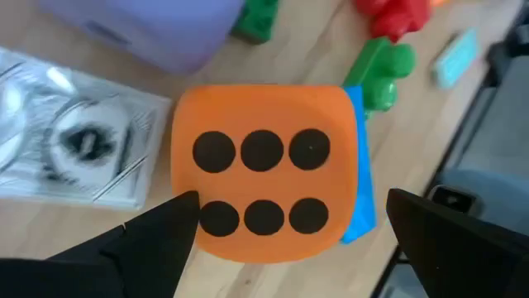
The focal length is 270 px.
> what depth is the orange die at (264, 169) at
10.8 cm.
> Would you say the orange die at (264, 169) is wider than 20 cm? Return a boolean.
False
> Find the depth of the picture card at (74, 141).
13.3 cm.
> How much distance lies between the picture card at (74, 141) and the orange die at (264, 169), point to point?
9.9 cm.
